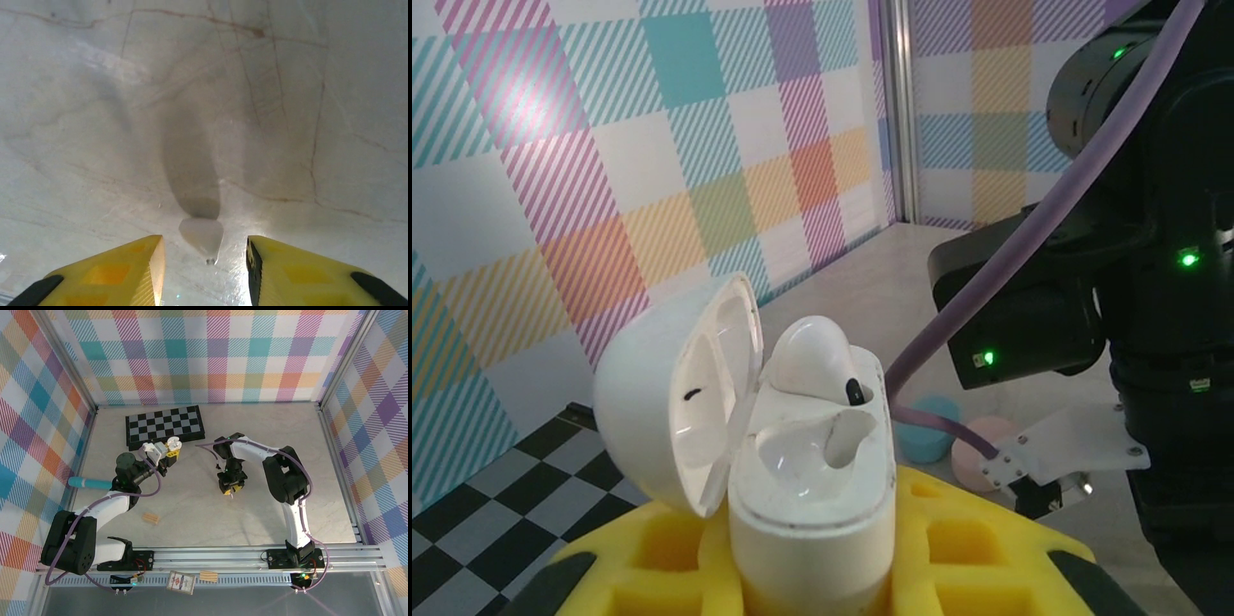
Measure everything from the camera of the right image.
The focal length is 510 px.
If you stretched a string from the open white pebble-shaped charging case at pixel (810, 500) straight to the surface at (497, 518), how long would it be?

14.9 in.

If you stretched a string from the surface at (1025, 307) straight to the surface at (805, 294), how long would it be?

18.7 in.

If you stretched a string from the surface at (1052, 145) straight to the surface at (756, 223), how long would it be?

17.5 in.

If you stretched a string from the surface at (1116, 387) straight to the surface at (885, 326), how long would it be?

13.3 in.

